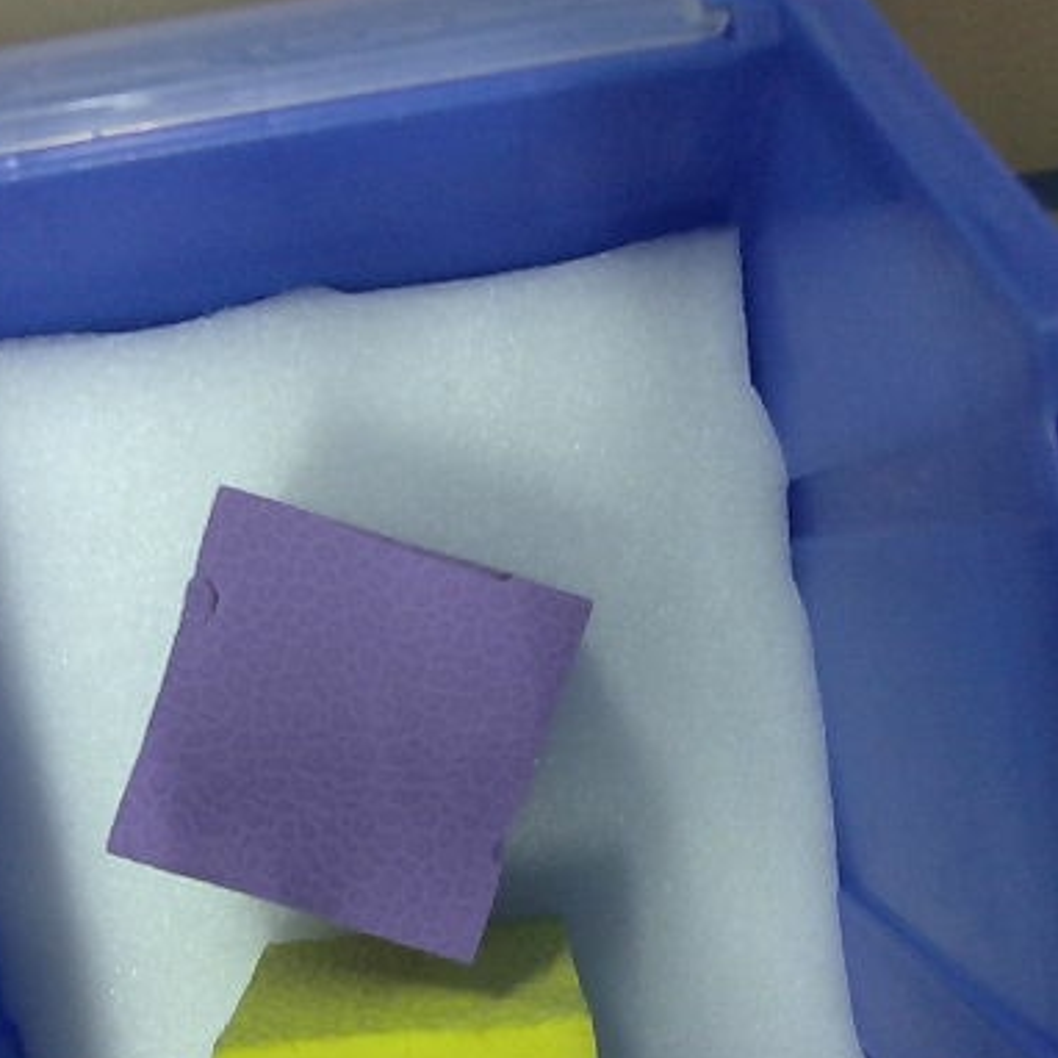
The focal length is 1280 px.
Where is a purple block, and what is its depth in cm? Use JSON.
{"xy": [350, 718], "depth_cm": 20.3}
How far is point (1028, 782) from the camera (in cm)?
16.8
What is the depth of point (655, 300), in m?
0.252
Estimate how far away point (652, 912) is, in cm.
25.8
